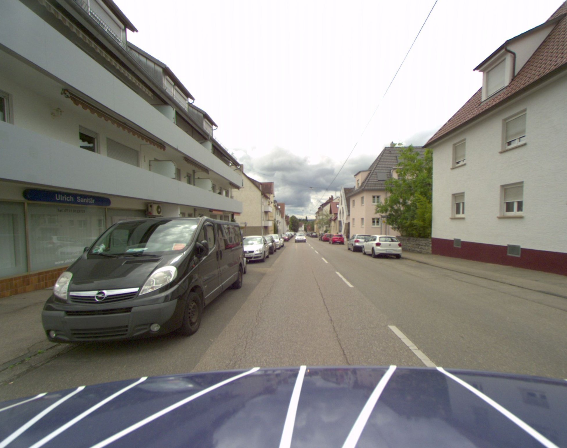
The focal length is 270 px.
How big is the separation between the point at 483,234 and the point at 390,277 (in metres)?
6.49

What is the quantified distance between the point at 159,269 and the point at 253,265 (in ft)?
32.9

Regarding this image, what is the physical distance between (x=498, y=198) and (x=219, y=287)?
12569 mm

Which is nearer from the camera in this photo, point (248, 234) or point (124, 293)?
point (124, 293)

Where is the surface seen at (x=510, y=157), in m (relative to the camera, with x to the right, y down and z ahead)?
(9.63, -2.82, 10.62)

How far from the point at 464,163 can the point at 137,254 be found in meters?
16.0

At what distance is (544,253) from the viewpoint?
894cm

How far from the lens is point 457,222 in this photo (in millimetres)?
14299

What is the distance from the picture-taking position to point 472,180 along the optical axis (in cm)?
1299

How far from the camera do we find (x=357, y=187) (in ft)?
131

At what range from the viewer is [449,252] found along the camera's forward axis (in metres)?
15.1

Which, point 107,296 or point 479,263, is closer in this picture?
point 107,296

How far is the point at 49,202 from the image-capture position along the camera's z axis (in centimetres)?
832

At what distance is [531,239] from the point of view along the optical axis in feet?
31.1

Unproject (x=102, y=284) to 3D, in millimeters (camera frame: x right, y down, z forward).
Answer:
(-2429, 828, 3769)

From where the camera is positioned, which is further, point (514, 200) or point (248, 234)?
point (248, 234)

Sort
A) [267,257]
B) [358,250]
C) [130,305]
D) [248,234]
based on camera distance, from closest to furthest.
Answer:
[130,305] → [267,257] → [358,250] → [248,234]

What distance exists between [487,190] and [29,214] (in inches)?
675

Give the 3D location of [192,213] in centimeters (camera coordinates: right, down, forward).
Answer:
(-623, -67, 1915)

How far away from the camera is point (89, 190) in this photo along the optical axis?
8.17 metres

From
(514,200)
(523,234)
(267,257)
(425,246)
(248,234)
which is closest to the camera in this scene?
(523,234)

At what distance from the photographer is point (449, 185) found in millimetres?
15111

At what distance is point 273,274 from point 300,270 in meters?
1.36
